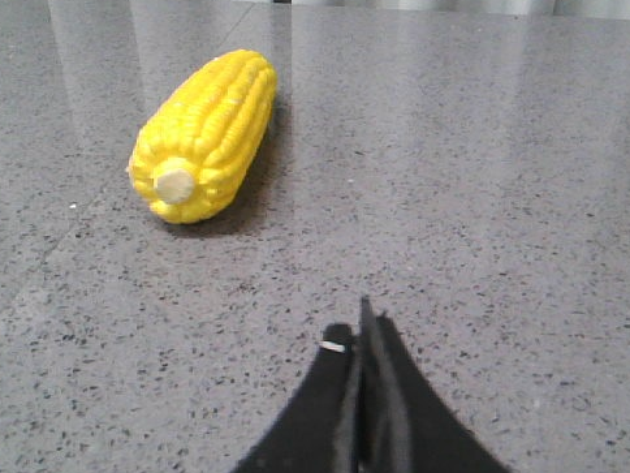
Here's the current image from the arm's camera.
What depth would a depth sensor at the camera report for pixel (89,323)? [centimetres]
23.4 centimeters
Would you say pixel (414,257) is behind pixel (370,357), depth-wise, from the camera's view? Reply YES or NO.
YES
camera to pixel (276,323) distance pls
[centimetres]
23.4 centimeters
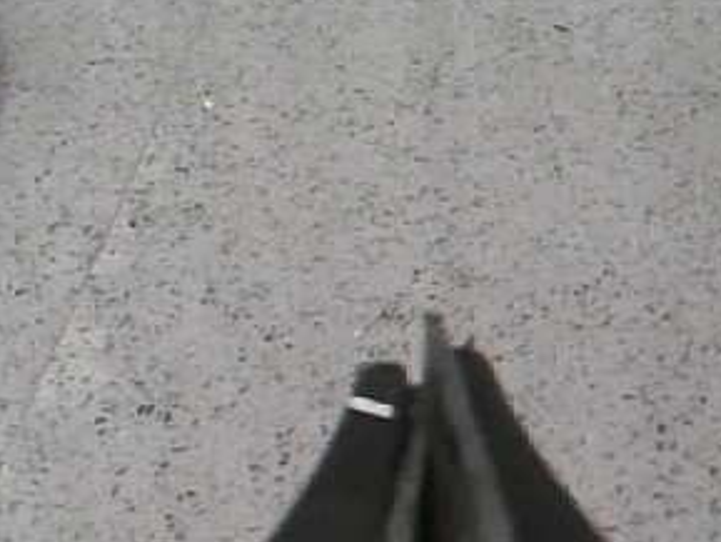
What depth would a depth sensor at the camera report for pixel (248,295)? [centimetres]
32.4 centimeters
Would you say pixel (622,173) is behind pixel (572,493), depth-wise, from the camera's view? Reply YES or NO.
YES
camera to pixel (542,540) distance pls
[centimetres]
8.3 centimeters
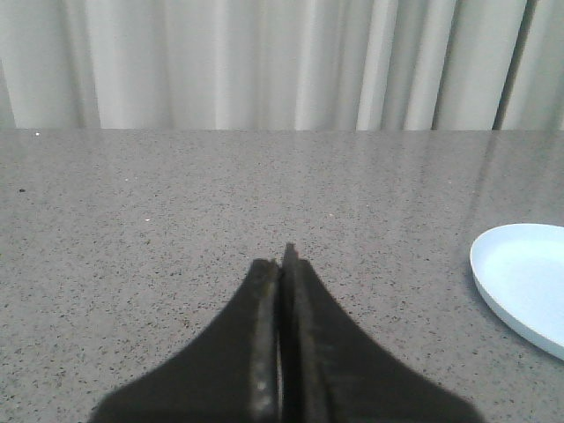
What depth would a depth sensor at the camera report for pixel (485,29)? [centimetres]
69.2 centimeters
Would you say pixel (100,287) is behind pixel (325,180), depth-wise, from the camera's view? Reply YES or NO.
NO
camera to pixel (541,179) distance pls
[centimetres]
58.9 centimeters
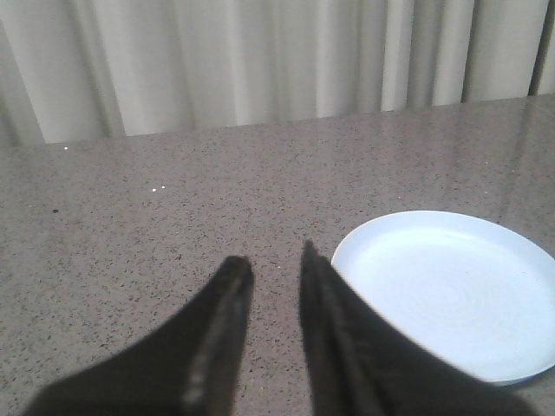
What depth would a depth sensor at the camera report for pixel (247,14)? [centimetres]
60.6 centimeters
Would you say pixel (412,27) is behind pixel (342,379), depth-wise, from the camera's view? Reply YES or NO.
YES
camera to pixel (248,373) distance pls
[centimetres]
30.3 centimeters
